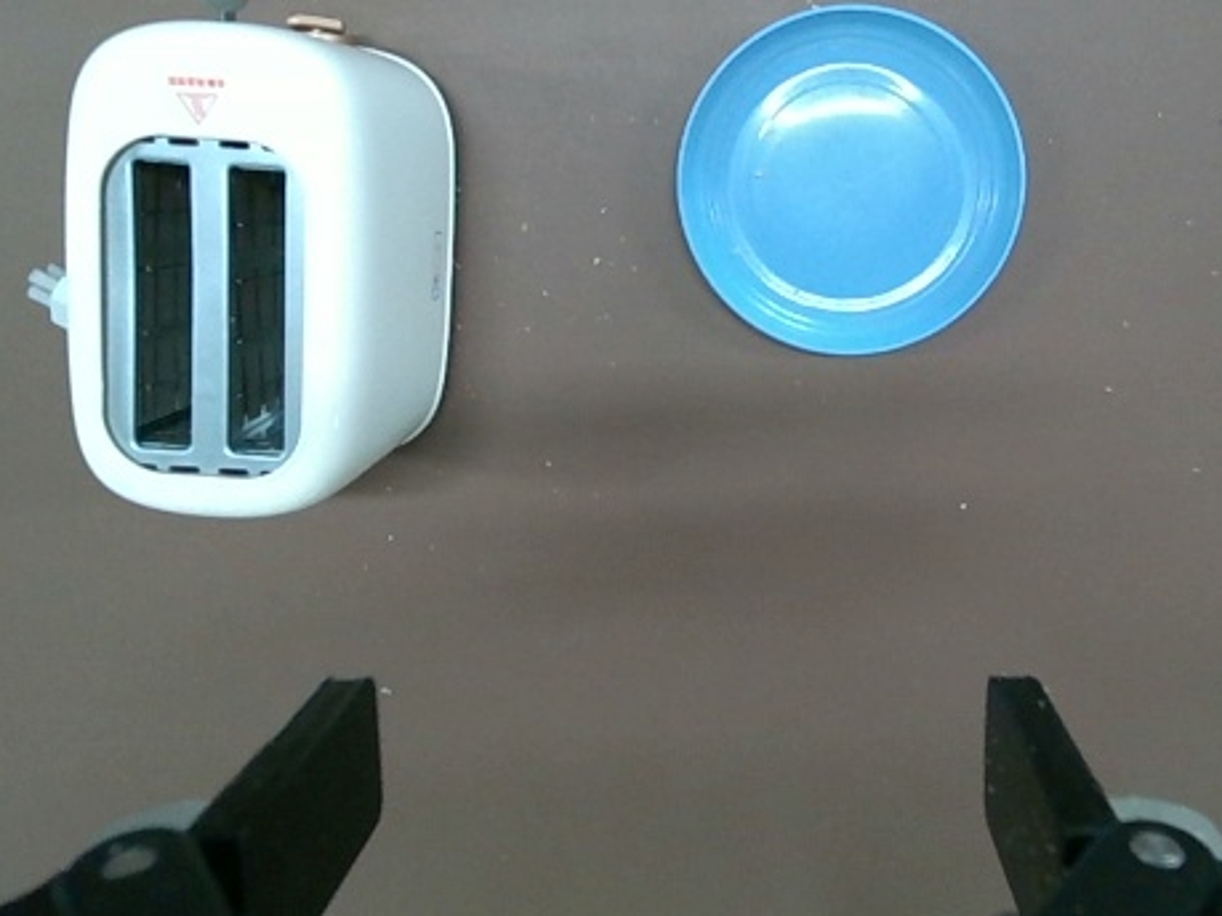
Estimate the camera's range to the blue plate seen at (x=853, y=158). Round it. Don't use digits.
Sixty centimetres
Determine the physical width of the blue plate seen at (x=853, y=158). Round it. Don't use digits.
Twenty centimetres
